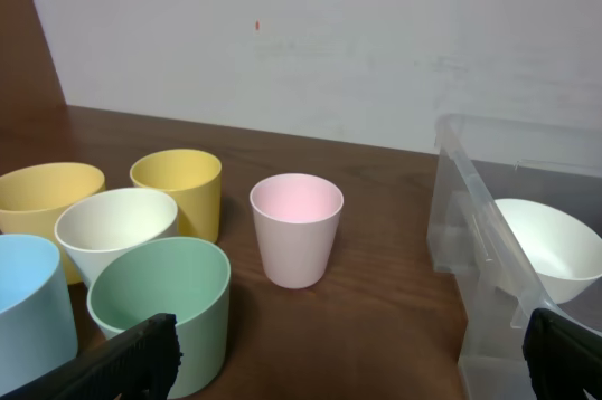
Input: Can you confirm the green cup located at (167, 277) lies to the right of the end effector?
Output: No.
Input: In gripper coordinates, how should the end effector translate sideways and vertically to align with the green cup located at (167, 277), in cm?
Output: It's 12.4 centimeters left and 8.7 centimeters down in the gripper's frame.
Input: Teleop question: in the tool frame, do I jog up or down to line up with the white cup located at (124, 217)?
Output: To aim directly at the white cup located at (124, 217), the end effector must shift, in its own frame, down.
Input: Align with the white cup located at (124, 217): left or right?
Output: Left, no doubt.
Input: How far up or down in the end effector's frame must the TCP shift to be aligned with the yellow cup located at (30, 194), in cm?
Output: Shift 5.6 centimeters down.
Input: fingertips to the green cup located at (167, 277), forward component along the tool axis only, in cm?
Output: About 13.3 centimeters.
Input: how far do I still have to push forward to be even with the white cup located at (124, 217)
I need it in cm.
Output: Roughly 18.5 centimeters.
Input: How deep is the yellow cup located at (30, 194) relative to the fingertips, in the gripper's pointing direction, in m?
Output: About 0.203 meters, forward only.
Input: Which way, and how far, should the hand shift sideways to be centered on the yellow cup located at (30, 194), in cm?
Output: Estimate: 26.4 centimeters left.
